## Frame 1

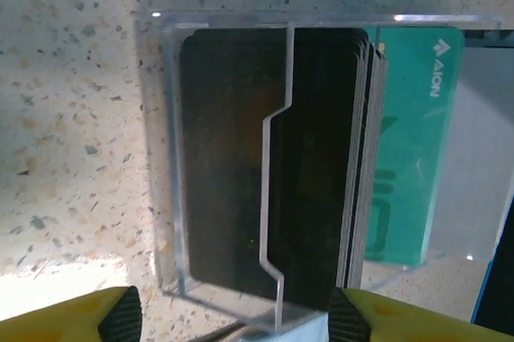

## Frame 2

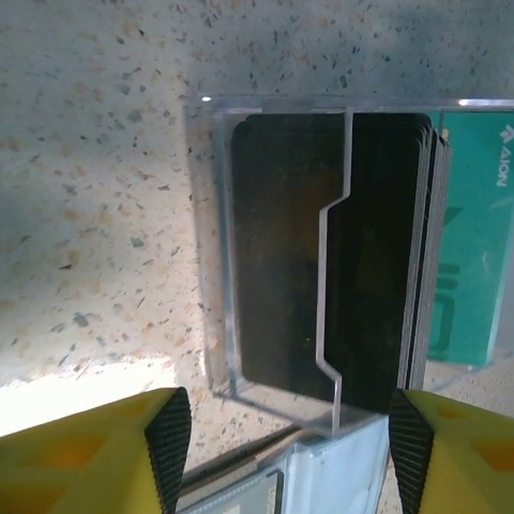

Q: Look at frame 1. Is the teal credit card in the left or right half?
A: Right
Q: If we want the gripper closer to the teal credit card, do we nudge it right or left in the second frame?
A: Right
